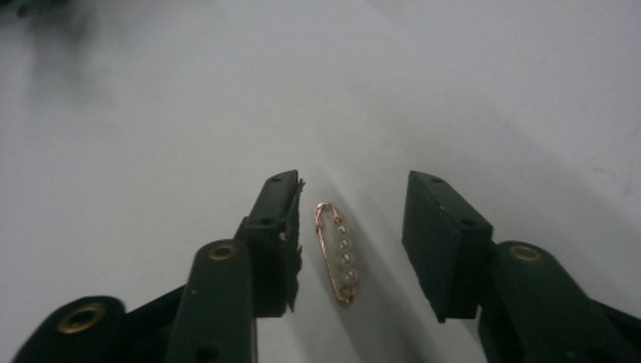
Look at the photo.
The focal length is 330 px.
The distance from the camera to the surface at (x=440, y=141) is 5.4in.
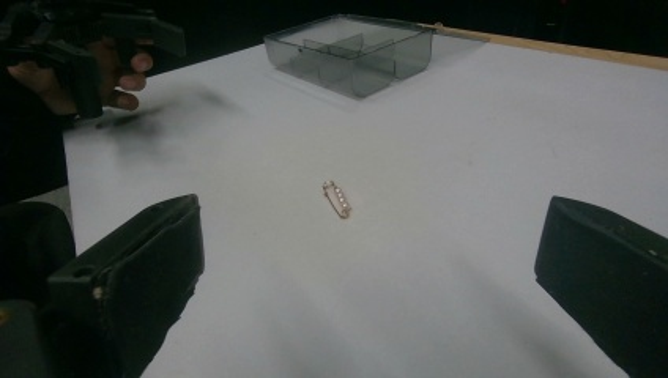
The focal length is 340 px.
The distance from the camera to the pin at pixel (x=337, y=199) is 9.4in.
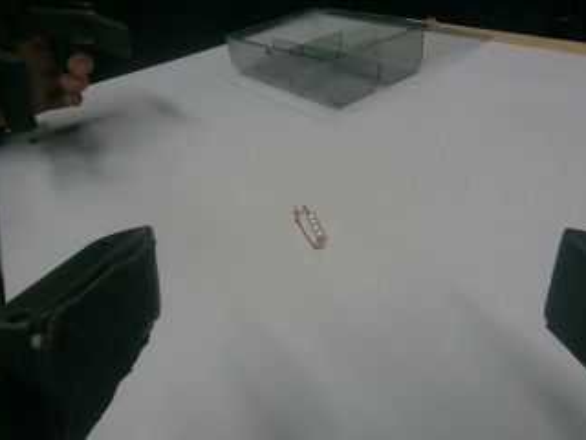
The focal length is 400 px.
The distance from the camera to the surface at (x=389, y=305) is 7.2in.
